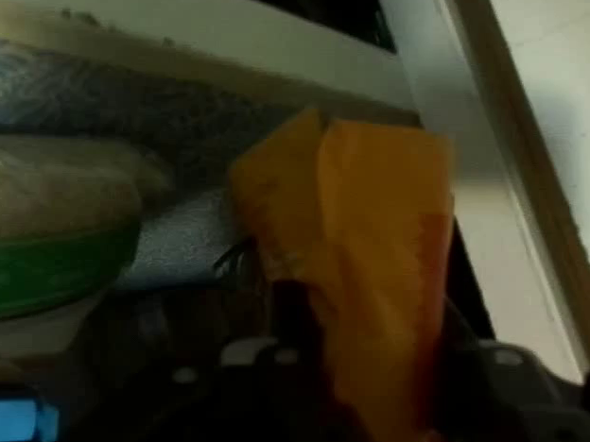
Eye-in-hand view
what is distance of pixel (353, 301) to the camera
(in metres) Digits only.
0.143
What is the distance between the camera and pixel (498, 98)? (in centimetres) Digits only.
22.8
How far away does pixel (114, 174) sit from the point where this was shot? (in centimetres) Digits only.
17.4
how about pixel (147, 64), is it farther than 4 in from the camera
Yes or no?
Yes
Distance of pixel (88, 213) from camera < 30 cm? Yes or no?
Yes
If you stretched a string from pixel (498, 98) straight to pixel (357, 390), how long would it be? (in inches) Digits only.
4.9
